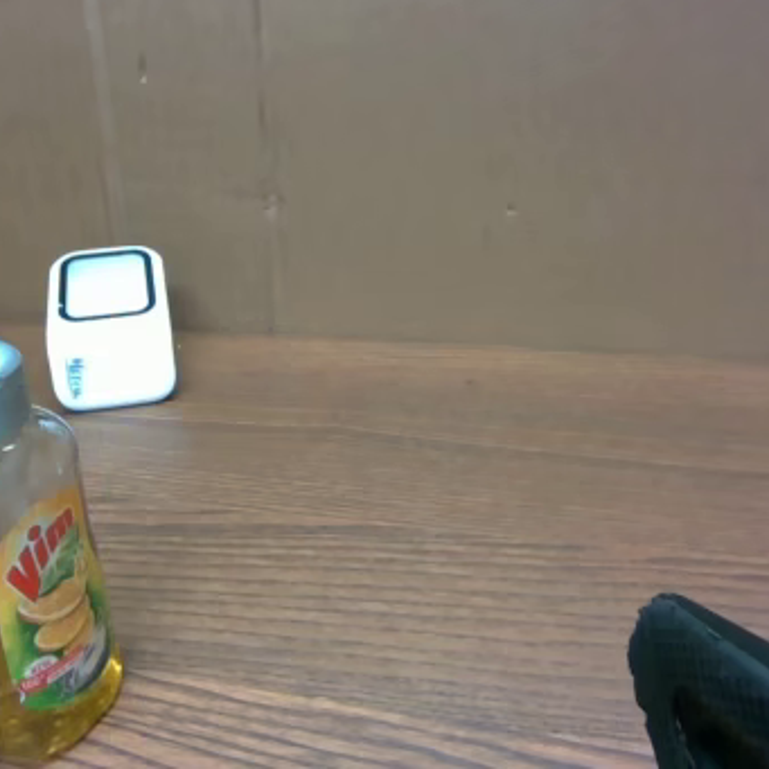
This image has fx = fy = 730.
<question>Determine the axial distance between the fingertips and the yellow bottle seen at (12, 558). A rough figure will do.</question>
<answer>Roughly 12 centimetres.</answer>
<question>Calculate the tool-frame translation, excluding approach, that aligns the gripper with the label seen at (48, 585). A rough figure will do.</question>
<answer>To center the label seen at (48, 585) on the tool axis, the gripper moves 9 centimetres left and 11 centimetres down.</answer>
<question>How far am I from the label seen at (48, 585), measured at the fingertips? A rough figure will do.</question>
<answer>Something like 19 centimetres.</answer>
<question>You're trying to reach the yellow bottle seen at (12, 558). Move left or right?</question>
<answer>That's left.</answer>
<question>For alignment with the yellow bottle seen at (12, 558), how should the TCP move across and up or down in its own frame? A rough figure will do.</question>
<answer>The gripper should go 9 centimetres left and 9 centimetres down.</answer>
